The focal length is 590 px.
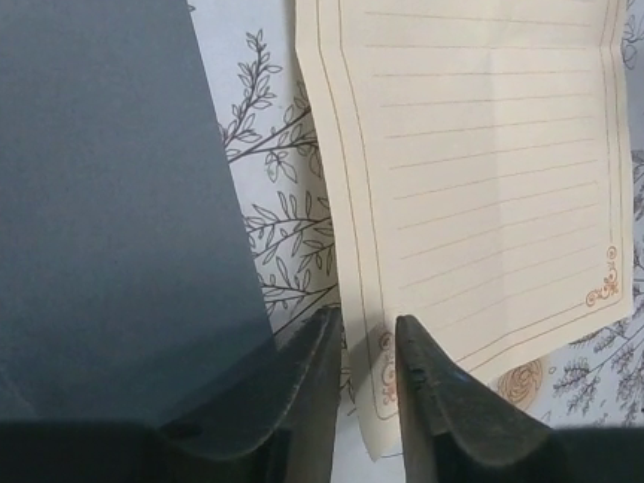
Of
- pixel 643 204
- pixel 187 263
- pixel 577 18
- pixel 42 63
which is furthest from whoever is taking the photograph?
pixel 643 204

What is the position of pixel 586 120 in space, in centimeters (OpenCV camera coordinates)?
(9.7, -4.4, 20.7)

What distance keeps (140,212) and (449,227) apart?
3.65 inches

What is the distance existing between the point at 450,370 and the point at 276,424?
0.036 m

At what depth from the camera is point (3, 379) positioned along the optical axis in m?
0.119

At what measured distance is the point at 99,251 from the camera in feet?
0.408

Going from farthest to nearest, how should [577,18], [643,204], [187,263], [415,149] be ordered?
[643,204] → [577,18] → [415,149] → [187,263]

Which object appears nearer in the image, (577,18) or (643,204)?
(577,18)

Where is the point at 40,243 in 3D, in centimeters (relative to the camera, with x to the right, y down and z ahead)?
(-5.4, 0.1, 11.8)

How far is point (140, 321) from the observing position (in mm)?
132

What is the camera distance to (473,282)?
0.188m

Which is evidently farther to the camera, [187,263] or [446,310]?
[446,310]

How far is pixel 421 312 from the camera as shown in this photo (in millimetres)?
177

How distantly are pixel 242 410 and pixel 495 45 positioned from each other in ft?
0.466

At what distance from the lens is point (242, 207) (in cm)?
14.1

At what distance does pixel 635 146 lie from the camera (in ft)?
0.763

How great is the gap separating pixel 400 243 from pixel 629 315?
150 mm

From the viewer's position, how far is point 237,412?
0.083 metres

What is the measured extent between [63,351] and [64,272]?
17 mm

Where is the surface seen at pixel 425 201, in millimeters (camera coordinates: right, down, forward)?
(31, -12, 171)

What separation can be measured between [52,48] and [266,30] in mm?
46

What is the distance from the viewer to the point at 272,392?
91 mm

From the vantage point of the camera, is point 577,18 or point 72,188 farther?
point 577,18
